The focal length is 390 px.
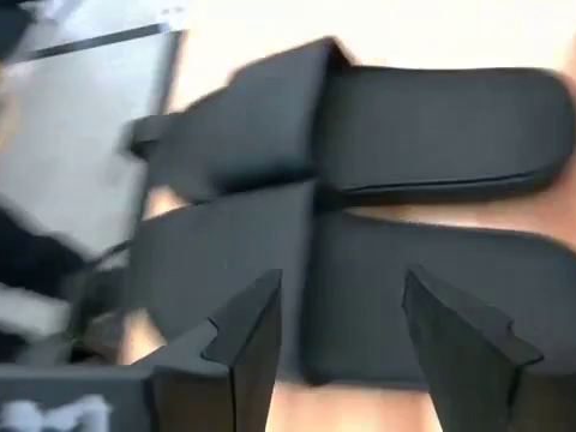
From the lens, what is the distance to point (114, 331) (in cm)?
24.7

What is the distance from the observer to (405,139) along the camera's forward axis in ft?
0.76

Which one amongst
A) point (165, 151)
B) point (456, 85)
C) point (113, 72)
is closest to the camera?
point (456, 85)

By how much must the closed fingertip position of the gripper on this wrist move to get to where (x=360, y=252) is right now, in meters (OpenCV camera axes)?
(0.023, 0.000, 0.096)

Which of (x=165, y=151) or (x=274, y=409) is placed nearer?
(x=274, y=409)

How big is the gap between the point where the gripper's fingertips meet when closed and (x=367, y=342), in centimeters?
9.4

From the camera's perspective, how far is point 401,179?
0.736 feet

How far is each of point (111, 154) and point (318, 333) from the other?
5.433 feet

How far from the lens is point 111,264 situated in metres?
0.27

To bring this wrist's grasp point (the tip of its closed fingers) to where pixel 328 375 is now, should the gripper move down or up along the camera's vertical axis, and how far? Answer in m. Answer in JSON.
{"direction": "down", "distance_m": 0.058}

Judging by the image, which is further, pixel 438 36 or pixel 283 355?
pixel 438 36

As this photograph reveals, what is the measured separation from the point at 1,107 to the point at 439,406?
2.54m

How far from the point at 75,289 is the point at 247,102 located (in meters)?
0.16

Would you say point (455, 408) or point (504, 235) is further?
point (504, 235)

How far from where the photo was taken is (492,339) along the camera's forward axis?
2.48 inches

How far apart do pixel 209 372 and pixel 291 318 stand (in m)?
0.14

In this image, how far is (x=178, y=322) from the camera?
225 millimetres

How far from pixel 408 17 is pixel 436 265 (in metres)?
0.20

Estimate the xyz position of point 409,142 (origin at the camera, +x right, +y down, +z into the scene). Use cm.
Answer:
(7.4, -4.5, 23.1)

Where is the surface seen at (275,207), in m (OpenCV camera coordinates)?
(-0.007, -0.005, 0.217)

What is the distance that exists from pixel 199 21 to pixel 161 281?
25.8 cm

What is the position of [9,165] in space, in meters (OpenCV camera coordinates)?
(-1.283, -0.235, 1.827)

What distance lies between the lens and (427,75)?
246 millimetres

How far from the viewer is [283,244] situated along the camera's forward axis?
20.4 cm

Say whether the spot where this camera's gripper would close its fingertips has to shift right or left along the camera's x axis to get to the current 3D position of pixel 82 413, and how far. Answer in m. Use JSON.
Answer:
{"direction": "left", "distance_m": 0.034}

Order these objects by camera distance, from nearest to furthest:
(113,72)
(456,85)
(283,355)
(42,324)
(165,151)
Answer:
(283,355), (456,85), (165,151), (42,324), (113,72)

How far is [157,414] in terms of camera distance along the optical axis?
0.116 ft
